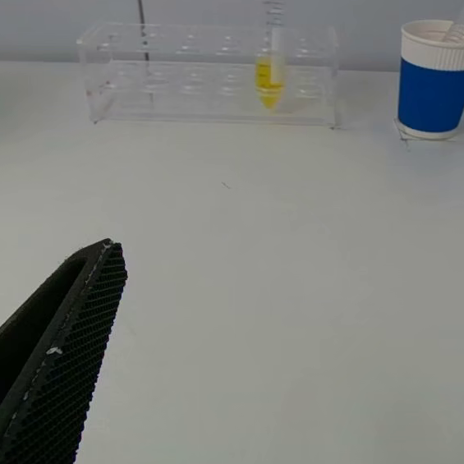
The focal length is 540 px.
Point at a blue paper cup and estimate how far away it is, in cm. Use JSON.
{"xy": [439, 62], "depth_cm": 45.3}
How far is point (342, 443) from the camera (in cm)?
24.6
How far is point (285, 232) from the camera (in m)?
0.38
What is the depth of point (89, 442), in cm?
24.2
